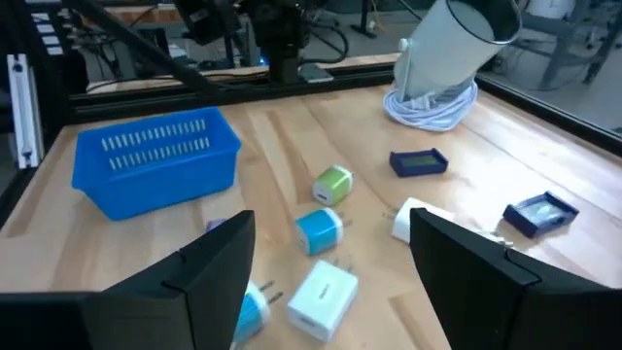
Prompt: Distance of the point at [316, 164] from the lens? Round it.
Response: around 40 cm

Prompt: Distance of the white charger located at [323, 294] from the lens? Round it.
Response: around 23 cm

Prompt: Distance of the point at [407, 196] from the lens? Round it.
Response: around 35 cm

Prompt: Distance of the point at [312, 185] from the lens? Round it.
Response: around 37 cm

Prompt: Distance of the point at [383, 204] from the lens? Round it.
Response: around 34 cm

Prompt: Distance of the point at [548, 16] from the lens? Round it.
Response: around 282 cm

